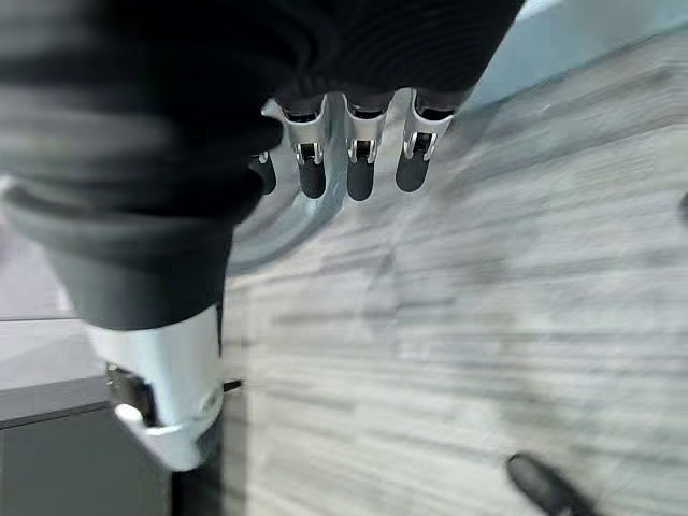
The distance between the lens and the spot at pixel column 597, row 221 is 50 cm.
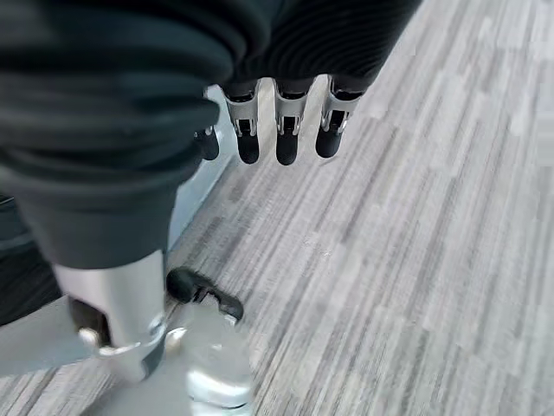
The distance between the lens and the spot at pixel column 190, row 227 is 64 cm.
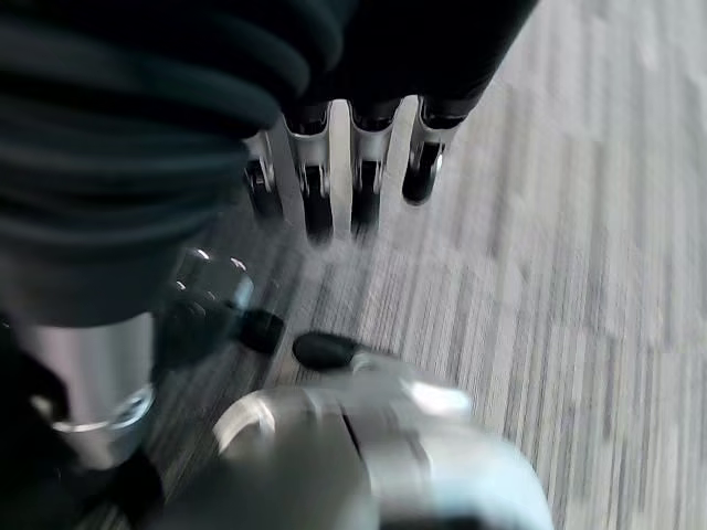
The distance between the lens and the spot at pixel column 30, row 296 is 8 cm.
